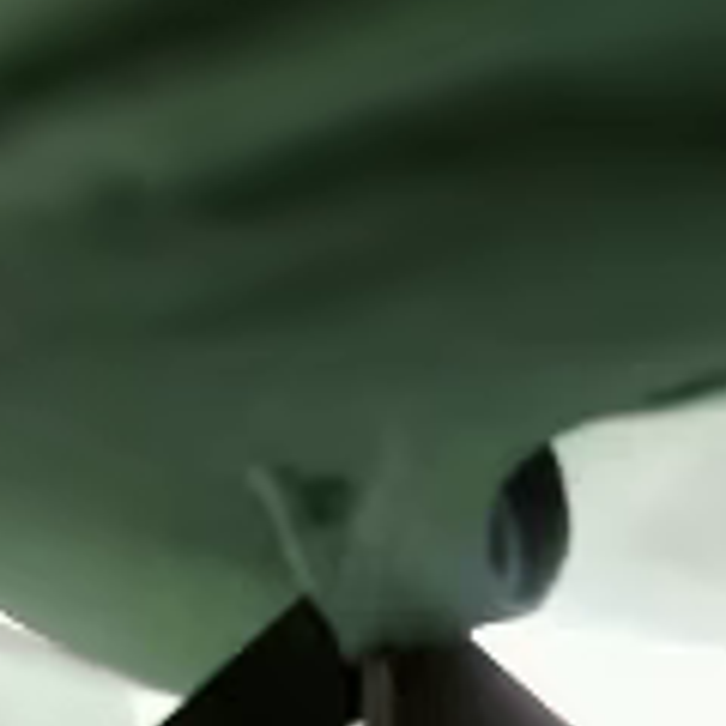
<question>camera to pixel (716, 21) distance pls
Report lengths in inches.</question>
<answer>Estimated at 7.4 inches.</answer>
<question>What's the depth of pixel (529, 704) in this frame (inches)?</question>
<answer>Approximately 5.8 inches.</answer>
<question>How far is pixel (408, 692) from where the picture was taken (inches)?</question>
<answer>6.0 inches from the camera.</answer>
<question>What distance separates pixel (293, 668) from pixel (529, 704) (inches)?</question>
<answer>Just about 1.0 inches.</answer>
<question>Could you tell me how far apart pixel (408, 692) and pixel (716, 21) really are (inches)?</question>
<answer>About 3.9 inches, straight-line.</answer>
<question>Ranking pixel (644, 716) and pixel (293, 668) by distance from the camera, which comes out farther?</question>
<answer>Pixel (644, 716) is further.</answer>
<question>Is it the case that pixel (311, 668) lies farther from the camera than pixel (662, 468)?</question>
<answer>no</answer>
<question>Give me the direct distance from pixel (662, 468) to pixel (311, 668). Report lengths in inches.</question>
<answer>About 3.9 inches.</answer>
